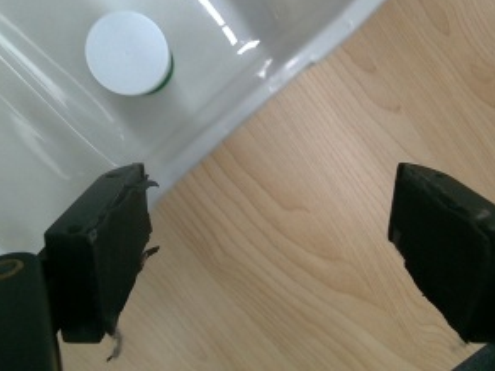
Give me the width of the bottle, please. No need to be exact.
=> 43 millimeters
